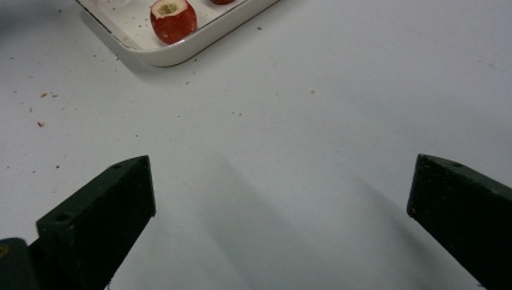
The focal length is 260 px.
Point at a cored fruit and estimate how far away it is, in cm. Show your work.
Location: (173, 13)
Opposite edges: (151, 22), (196, 22)
Apparent size = 196 − 151 = 45 px
Real size ≈ 2.9 cm
Depth = focal length × real size ÷ apparent size = 260 × 2.9 ÷ 45 = 16.8 cm
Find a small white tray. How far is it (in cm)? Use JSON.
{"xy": [121, 15], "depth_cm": 21.6}
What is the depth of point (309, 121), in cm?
13.8
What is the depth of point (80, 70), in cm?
18.8
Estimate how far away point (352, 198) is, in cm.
11.3
